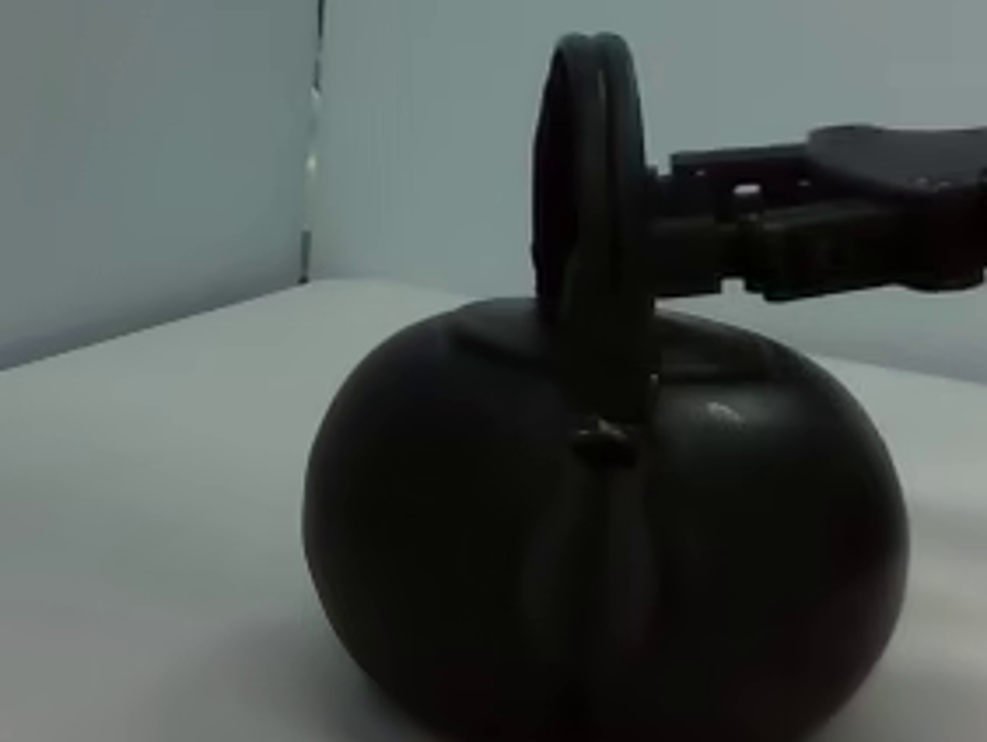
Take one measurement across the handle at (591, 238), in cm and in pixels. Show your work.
True span ≈ 8.1 cm
Opposite edges: (586, 39), (597, 417)
Span in the image = √((597 − 586)² + (417 − 39)²) = 378 px
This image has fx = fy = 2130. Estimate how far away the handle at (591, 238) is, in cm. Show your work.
Distance from the camera = focal length × true span ÷ span in the image = 2130 × 8.1 ÷ 378 = 45.6 cm
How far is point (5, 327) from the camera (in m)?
0.792
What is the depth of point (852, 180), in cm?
48.0
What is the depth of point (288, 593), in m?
0.565
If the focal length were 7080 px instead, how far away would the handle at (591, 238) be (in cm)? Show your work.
Distance from the camera = focal length × true span ÷ span in the image = 7080 × 8.1 ÷ 378 = 151.7 cm
